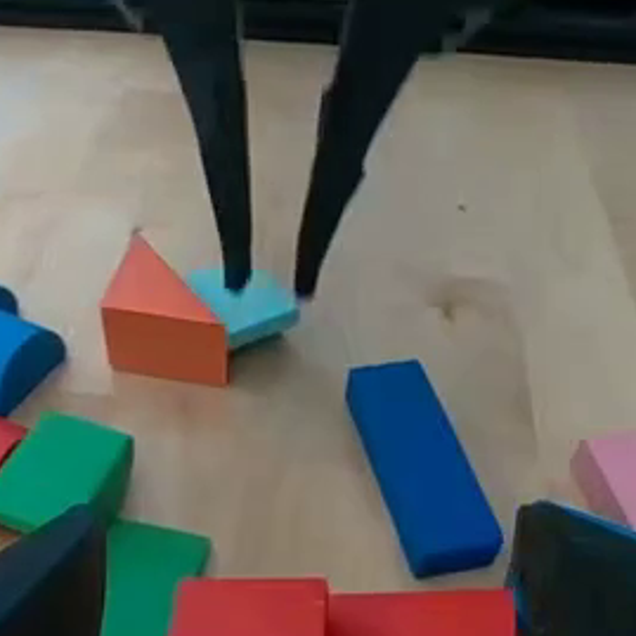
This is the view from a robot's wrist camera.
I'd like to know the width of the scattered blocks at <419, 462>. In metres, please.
0.027 m
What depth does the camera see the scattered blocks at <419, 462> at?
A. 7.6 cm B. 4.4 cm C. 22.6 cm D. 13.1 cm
C.
